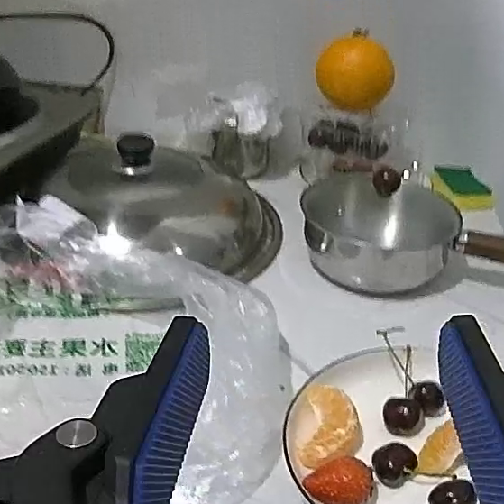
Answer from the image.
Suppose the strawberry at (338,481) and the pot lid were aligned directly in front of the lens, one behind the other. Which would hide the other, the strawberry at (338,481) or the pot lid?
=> the strawberry
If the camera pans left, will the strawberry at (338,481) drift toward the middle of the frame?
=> no
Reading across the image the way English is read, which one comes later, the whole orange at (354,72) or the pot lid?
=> the whole orange
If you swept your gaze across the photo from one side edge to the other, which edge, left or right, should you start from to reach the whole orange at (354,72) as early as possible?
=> right
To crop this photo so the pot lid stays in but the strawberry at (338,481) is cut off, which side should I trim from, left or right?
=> right
